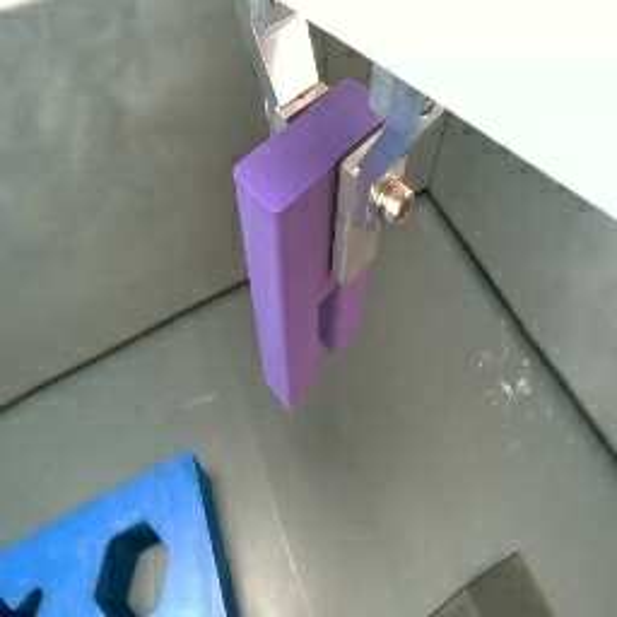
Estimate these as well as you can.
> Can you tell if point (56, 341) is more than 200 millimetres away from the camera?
yes
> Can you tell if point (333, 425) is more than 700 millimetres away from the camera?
no
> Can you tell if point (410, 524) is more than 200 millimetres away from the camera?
yes
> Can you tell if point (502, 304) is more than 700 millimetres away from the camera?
no
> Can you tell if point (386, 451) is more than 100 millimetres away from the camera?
yes
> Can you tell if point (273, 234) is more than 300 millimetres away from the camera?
no
